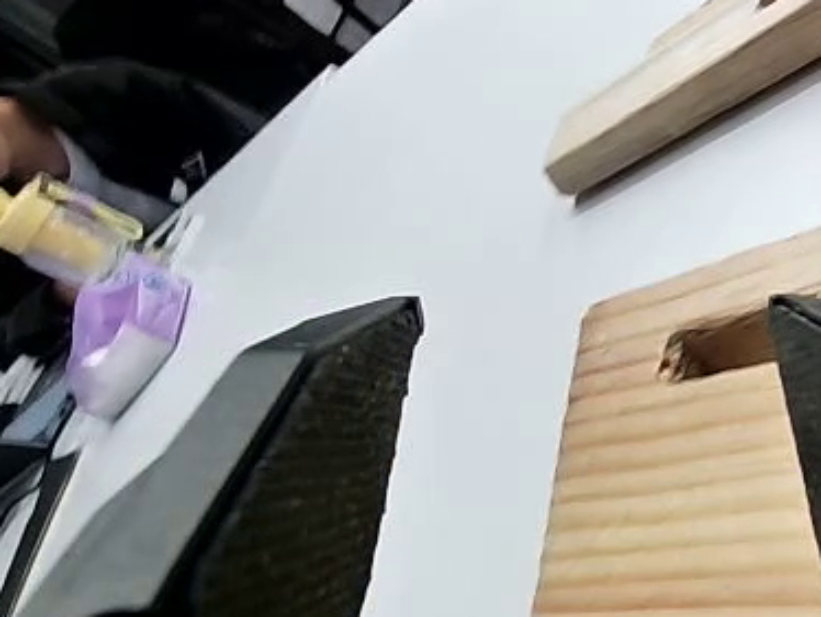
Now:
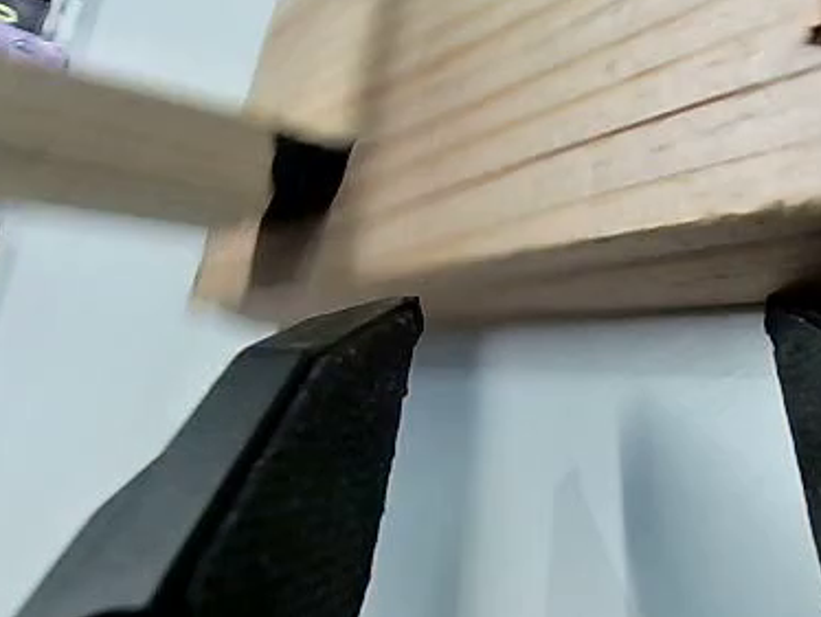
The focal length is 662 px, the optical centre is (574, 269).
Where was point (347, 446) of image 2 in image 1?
on the gripper
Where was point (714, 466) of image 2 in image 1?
out of view
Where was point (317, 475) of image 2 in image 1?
on the gripper
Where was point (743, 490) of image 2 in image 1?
out of view
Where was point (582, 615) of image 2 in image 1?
out of view
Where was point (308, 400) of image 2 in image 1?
on the gripper
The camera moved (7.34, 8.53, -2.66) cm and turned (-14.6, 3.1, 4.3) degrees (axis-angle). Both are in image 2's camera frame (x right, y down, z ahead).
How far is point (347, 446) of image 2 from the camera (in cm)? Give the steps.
Same point in image 1: it moves with the camera, so can't triangulate
Depth ≈ 7.5 cm
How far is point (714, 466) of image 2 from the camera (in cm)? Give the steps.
Same point in image 1: out of view, so can't triangulate
Depth ≈ 9.4 cm
